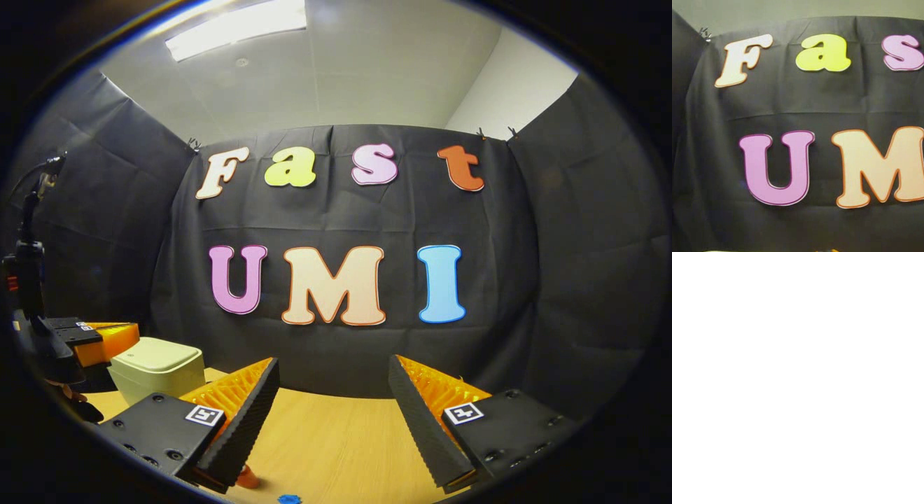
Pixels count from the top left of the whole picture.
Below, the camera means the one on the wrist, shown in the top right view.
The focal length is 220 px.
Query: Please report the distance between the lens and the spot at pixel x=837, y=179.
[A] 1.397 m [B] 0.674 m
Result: [B]
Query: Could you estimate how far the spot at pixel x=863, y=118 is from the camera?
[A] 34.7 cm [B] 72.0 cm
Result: [B]
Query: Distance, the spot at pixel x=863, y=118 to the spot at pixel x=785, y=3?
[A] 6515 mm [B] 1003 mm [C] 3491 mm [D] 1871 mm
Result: [D]
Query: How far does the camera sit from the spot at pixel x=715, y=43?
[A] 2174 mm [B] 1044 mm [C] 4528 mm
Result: [B]
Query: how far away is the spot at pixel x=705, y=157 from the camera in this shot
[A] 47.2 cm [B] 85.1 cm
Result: [B]
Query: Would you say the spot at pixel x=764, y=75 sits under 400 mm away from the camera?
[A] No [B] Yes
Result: [A]
